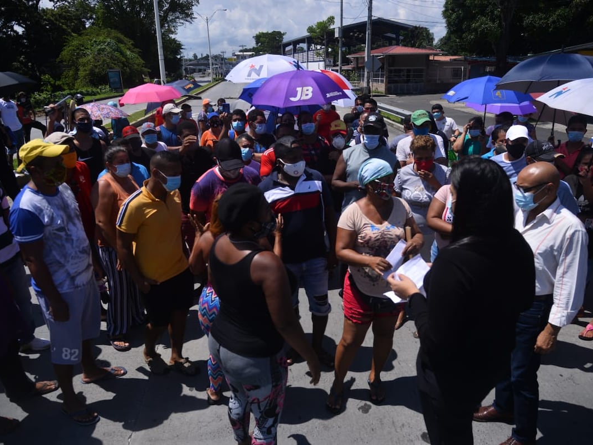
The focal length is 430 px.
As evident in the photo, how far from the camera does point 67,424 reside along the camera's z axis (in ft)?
10.5

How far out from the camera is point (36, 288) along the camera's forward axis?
3.07 meters

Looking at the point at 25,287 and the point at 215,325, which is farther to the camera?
the point at 25,287

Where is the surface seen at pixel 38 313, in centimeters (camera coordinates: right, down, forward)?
(-285, 101, 479)

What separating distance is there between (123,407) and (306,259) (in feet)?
6.03

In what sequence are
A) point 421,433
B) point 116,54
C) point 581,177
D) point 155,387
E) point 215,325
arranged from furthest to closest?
point 116,54 > point 581,177 > point 155,387 > point 421,433 > point 215,325

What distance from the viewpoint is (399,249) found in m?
2.73

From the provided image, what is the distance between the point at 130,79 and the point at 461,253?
4303 cm

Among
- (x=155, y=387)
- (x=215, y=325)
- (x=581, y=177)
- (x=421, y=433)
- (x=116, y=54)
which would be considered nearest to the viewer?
(x=215, y=325)

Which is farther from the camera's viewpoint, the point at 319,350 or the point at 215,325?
the point at 319,350

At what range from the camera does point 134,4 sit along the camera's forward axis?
5591cm

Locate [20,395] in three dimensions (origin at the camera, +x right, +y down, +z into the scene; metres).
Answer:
(-2.18, 1.36, 3.43)

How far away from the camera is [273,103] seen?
18.3ft

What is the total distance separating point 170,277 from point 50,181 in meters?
1.13

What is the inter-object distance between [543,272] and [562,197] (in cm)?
110

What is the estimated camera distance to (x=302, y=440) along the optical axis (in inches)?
118

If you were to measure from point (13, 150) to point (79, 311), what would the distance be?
878 centimetres

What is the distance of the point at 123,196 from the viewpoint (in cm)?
374

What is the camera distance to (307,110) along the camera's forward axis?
296 inches

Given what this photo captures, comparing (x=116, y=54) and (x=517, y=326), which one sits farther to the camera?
(x=116, y=54)

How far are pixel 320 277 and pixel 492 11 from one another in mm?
34297

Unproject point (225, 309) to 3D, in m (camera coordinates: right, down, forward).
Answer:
(-0.37, 0.46, 2.26)

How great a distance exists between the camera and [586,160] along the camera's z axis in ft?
15.3
